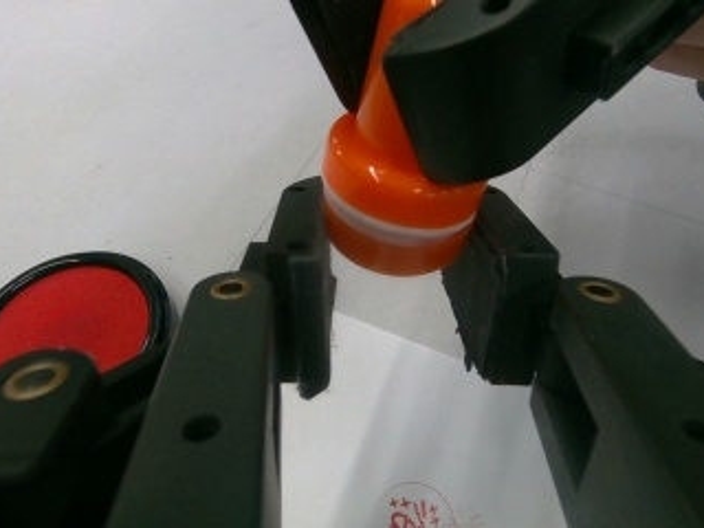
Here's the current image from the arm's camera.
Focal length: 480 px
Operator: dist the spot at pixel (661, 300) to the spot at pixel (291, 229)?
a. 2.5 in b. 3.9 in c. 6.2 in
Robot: c.
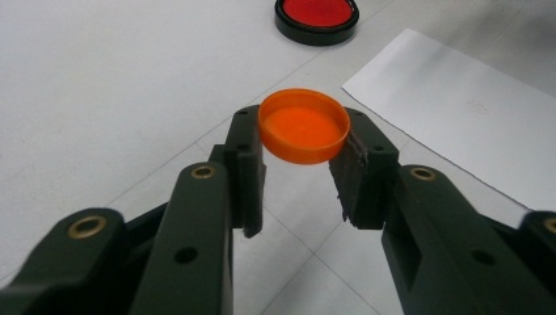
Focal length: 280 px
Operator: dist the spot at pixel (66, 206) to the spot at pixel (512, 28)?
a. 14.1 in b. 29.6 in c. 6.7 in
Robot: a.
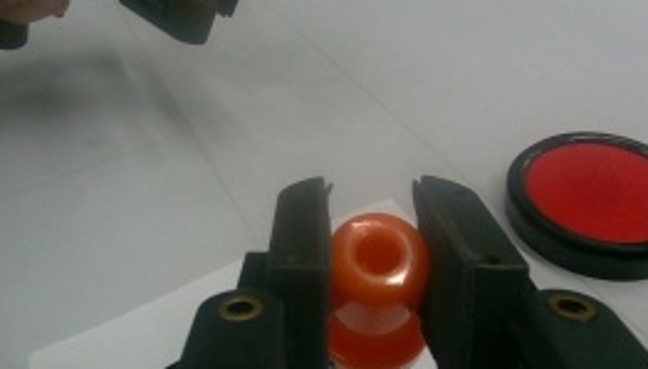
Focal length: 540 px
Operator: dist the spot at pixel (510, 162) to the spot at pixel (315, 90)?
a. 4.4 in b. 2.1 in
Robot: a.
